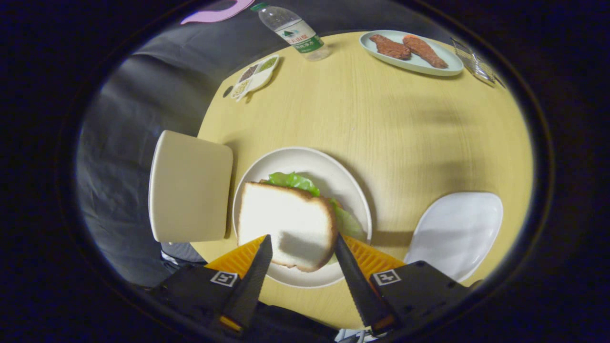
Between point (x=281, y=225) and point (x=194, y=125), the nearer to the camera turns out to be point (x=281, y=225).
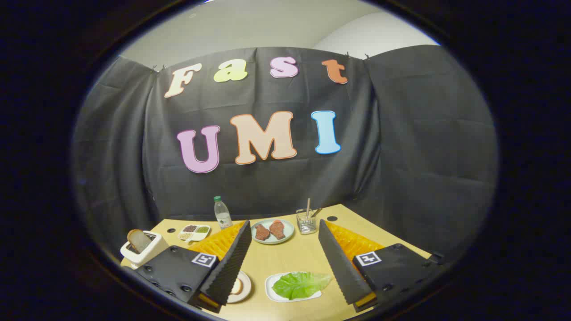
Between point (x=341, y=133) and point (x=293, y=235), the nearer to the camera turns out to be point (x=293, y=235).
